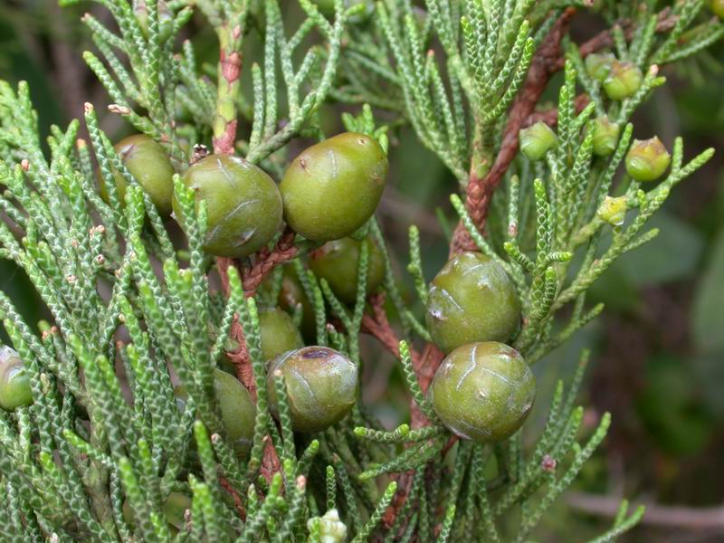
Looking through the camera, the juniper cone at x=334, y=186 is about 104 millimetres away.
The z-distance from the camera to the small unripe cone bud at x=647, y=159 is 111 millimetres.
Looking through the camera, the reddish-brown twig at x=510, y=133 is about 123 millimetres away.
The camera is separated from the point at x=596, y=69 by 120 millimetres.
